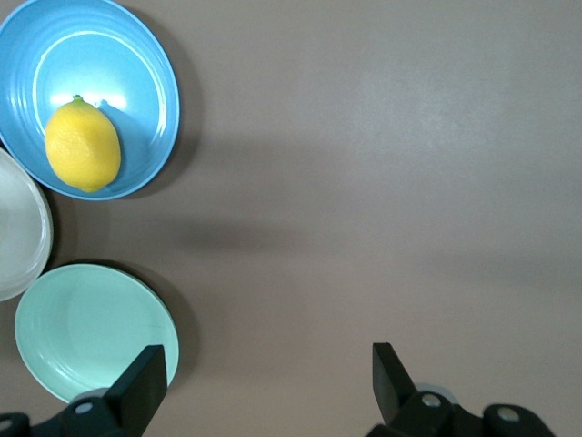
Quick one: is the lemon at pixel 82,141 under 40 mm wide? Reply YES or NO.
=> NO
